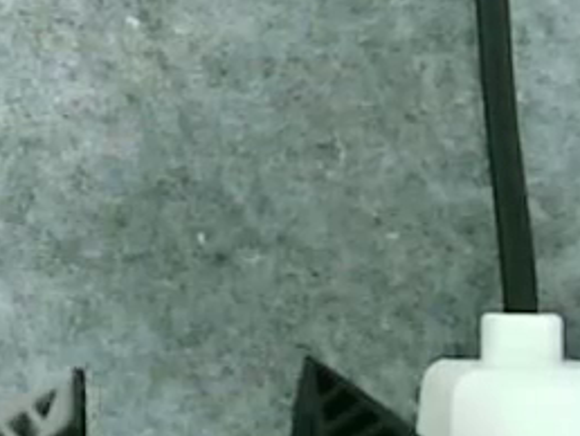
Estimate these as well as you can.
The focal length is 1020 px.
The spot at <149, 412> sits 6.4 in from the camera.
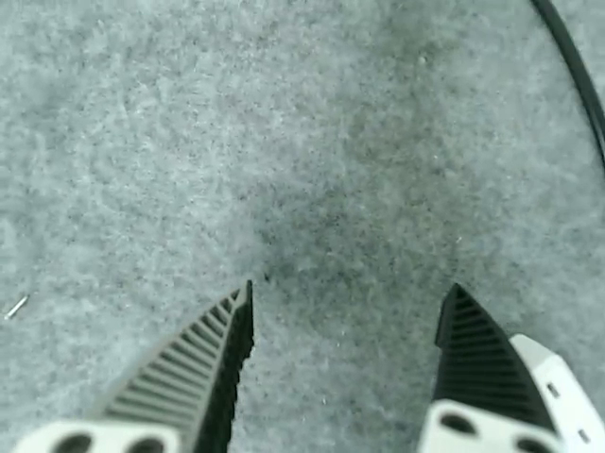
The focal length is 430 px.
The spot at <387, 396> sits 5.9 in from the camera.
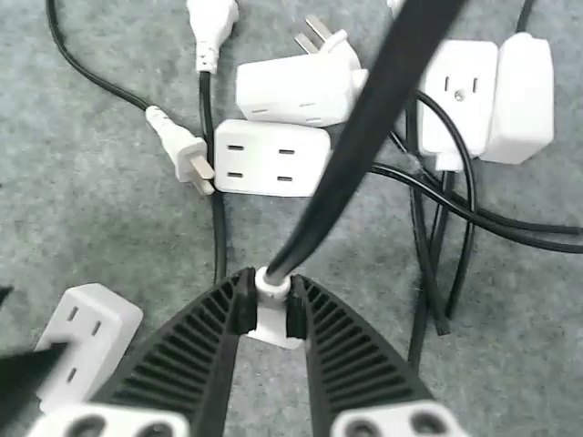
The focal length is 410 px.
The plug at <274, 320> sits 5.1 in from the camera.
